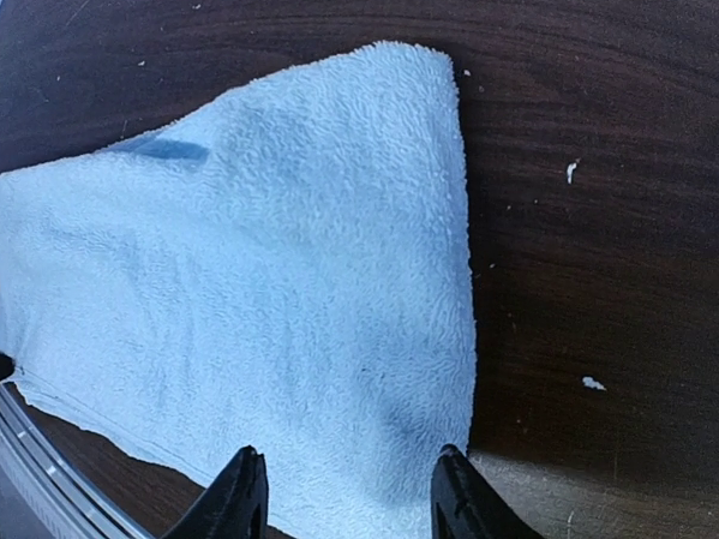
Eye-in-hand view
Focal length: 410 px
Question: Looking at the image, does the blue towel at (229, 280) sit to the right of the end effector? Reply YES or NO.
Answer: NO

Question: If the hand keeps moving straight where it points, how far until the fingertips are level with the blue towel? No need to be exact.
Answer: ~3 inches

Question: in the cam frame, jaws up or down toward the blue towel
Answer: up

